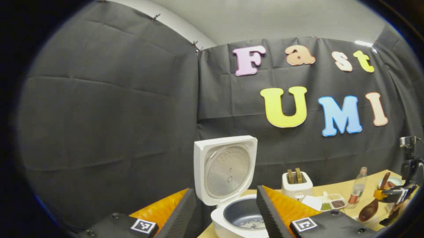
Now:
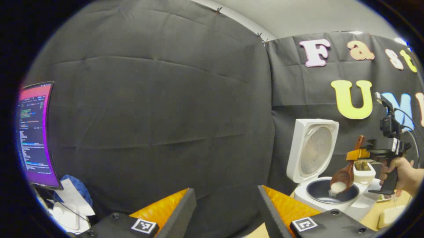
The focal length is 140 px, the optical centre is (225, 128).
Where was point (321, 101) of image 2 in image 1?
[248, 111]
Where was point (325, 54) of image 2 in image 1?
[258, 61]
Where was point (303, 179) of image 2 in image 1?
[220, 200]
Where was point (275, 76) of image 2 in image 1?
[203, 87]
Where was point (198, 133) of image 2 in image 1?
[113, 154]
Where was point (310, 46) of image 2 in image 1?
[243, 54]
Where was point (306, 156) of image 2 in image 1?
[215, 178]
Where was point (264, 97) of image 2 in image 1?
[188, 110]
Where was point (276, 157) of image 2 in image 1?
hidden
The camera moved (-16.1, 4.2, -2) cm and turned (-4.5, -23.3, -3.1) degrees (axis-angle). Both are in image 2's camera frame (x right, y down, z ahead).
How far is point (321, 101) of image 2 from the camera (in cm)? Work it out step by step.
Same point in image 1: (248, 111)
Lens distortion: too large to triangulate
Depth by eye ≈ 88.9 cm
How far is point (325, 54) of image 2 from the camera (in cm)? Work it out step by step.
Same point in image 1: (258, 61)
Lens distortion: too large to triangulate
Depth by eye ≈ 82.4 cm
